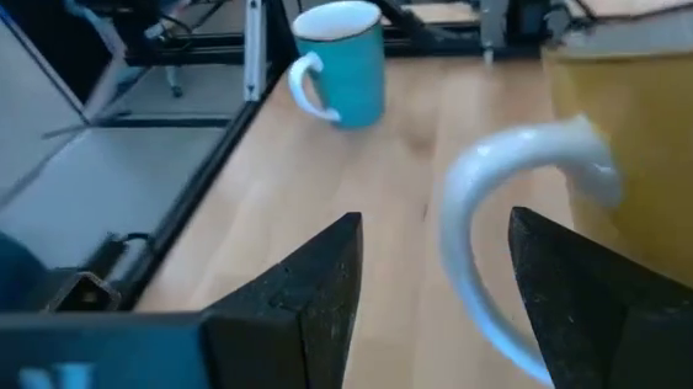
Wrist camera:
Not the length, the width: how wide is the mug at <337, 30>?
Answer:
About 10 centimetres.
